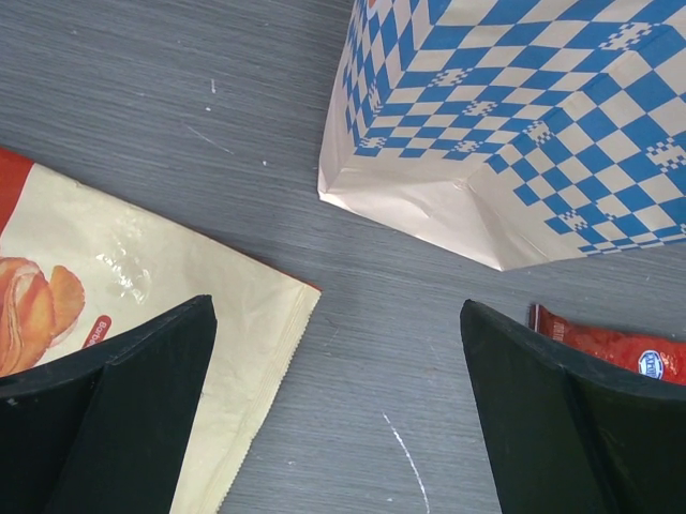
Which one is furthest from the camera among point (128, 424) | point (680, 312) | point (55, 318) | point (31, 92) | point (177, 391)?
point (680, 312)

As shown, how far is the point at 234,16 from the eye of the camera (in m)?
0.305

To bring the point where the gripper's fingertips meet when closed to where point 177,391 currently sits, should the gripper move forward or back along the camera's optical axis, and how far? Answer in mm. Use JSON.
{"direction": "back", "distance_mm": 35}

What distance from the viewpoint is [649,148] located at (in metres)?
0.151

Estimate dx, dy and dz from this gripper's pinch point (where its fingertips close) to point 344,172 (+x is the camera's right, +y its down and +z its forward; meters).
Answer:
(0.003, -0.066, 0.091)

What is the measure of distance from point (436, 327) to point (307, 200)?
13.3cm

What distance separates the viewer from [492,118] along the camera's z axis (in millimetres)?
173

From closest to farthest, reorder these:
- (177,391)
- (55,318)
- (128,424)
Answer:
(128,424) → (177,391) → (55,318)

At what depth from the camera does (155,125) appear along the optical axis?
11.43 inches

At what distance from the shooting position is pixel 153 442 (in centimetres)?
10.0

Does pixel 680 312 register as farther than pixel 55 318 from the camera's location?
Yes

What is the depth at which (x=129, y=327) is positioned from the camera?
264 millimetres

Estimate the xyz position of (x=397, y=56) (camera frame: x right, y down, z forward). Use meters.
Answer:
(0.017, -0.064, 0.131)

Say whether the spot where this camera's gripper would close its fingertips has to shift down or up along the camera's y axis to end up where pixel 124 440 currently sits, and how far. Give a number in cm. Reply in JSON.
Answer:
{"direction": "down", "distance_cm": 2.2}

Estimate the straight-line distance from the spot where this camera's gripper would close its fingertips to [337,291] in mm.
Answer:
151

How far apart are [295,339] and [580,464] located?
0.222m

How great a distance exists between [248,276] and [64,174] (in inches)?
5.57

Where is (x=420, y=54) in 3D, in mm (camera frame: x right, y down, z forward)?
(23, -59, 121)

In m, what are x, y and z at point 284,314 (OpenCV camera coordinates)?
(-0.039, 0.037, 0.283)

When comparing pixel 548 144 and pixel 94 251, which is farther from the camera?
pixel 94 251

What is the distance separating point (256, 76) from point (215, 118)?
4.3 cm

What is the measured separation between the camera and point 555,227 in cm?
21.8

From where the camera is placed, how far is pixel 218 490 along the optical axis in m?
0.270

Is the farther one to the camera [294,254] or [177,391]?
[294,254]

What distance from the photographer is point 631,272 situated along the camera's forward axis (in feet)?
1.109

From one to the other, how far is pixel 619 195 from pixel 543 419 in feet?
0.425

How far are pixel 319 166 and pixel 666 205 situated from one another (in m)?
0.196
